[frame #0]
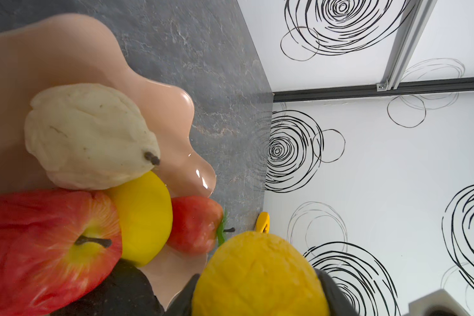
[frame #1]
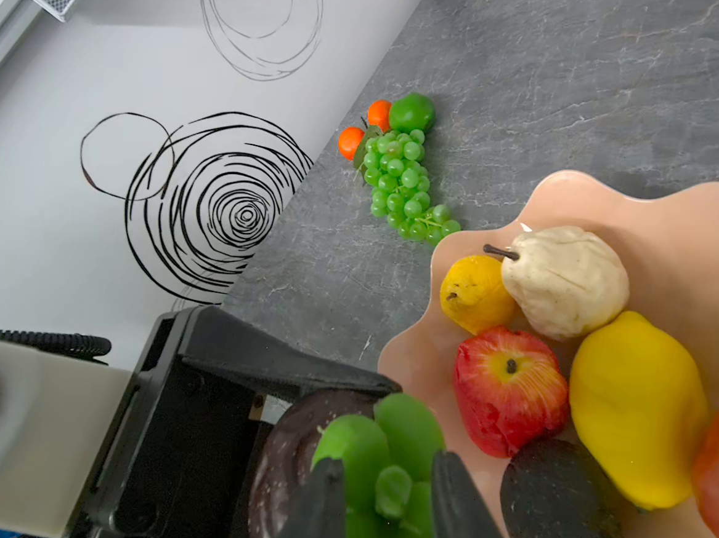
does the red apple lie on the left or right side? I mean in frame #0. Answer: Left
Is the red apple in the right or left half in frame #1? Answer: Right
